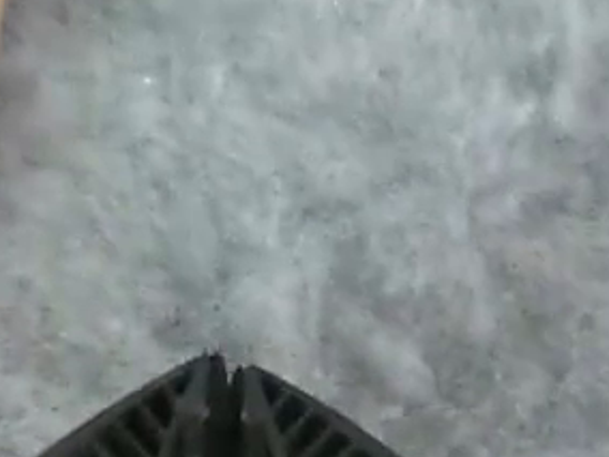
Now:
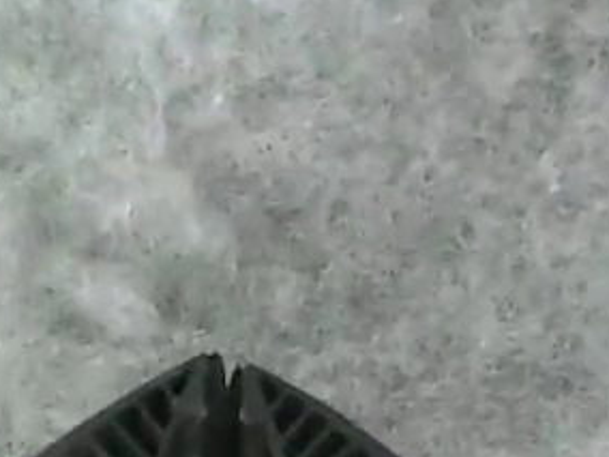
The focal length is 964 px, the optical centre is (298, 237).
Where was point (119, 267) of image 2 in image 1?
[378, 321]
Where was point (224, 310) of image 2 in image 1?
[460, 382]
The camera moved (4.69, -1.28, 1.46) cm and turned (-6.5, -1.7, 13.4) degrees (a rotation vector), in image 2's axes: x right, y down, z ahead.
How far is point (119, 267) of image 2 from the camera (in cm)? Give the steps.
Same point in image 1: (378, 321)
Lens distortion: small
Corrected for the turn = (378, 321) rotated by (6.5, 1.7, -13.4) degrees = (411, 188)
Shift in x = 411 − 119 = 292 px
Pixels from centre = 411 − 298 = 113 px
Depth = (focal length × move right − pixels from centre × move ahead) / shift = (964 × 4.69 − 113 × 1.46) / 292 = (4521.16 − 164.98) / 292 = 4356.18 / 292 = 14.9 cm
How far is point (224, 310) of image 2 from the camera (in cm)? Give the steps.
Same point in image 1: (460, 382)
Lens distortion: small
Corrected for the turn = (460, 382) rotated by (6.5, 1.7, -13.4) degrees = (504, 229)
Shift in x = 504 − 224 = 280 px
Pixels from centre = 504 − 298 = 206 px
Depth = (focal length × move right − pixels from centre × move ahead) / shift = (964 × 4.69 − 206 × 1.46) / 280 = (4521.16 − 300.76) / 280 = 4220.4 / 280 = 15.1 cm
